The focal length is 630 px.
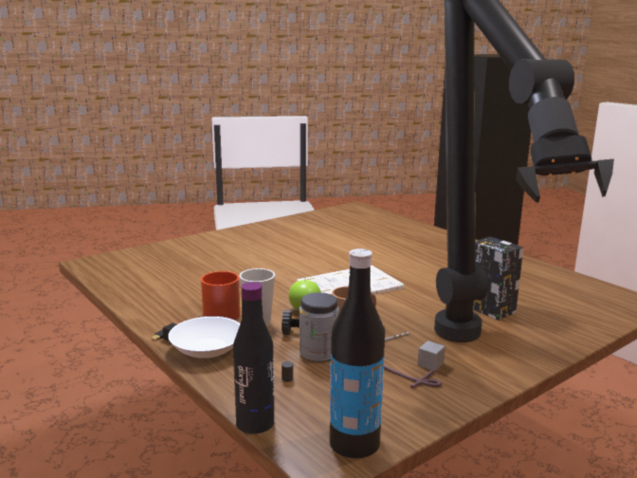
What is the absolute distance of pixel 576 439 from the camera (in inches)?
77.61

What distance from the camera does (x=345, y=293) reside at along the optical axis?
1.295 meters

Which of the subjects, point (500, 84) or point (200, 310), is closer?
point (200, 310)

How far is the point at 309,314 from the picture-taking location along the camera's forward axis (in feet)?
3.711

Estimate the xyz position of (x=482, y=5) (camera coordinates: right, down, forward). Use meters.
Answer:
(0.286, -0.408, 1.091)

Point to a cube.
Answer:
[431, 356]

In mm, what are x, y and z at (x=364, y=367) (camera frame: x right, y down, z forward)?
(63, 175, 854)

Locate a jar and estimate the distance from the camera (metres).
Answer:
(317,325), 1.130 metres

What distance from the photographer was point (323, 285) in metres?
1.479

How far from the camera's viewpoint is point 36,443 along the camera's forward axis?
194.6cm

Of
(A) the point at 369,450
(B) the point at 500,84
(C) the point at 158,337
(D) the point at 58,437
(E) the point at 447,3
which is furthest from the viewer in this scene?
(B) the point at 500,84

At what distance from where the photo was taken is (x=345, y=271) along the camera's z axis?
5.139ft

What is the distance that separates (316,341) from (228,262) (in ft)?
1.881

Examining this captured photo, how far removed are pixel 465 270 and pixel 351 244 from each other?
617 mm

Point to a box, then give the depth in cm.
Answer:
(500, 276), 130.3 cm

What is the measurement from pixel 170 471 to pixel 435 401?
42.58 inches

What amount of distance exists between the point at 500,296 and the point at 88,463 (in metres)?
1.311

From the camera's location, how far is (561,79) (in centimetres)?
101.4

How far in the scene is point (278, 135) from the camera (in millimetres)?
2796

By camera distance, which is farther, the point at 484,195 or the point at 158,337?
the point at 484,195
